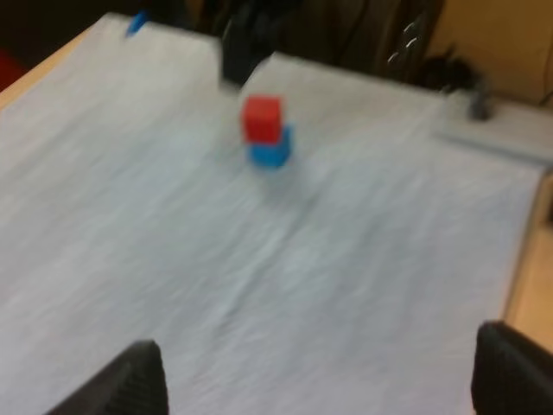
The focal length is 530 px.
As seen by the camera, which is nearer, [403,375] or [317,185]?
[403,375]

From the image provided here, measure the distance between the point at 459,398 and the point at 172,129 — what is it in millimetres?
457

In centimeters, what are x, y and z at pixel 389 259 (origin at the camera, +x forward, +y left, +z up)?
(50.9, -9.8, -4.1)

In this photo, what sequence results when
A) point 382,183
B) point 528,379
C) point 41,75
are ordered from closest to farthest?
1. point 528,379
2. point 382,183
3. point 41,75

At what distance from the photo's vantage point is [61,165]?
2.135 ft

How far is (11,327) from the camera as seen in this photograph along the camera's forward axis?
0.508 m

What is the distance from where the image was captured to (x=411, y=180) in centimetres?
57.2

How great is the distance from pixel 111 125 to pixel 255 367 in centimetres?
39.9

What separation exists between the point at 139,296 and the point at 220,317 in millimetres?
87

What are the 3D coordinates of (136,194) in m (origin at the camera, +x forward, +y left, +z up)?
(0.605, 0.173, 0.026)

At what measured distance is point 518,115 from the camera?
2.014 ft

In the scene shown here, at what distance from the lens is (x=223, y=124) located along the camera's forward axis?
2.190 feet

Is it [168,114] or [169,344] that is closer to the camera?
[169,344]

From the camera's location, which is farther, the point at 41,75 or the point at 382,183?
the point at 41,75

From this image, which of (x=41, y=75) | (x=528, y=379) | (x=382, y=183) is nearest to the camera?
(x=528, y=379)

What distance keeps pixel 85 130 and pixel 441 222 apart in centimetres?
46.3

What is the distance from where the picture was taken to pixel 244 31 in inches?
18.29

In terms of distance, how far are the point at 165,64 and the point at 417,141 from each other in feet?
1.275

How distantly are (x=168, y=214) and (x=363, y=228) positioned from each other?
21.3 centimetres

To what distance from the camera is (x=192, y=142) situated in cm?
65.3

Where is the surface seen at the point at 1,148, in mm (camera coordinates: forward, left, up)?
(683, 369, 88)

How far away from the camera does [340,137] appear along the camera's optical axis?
24.69 inches

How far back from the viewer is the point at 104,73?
0.770m
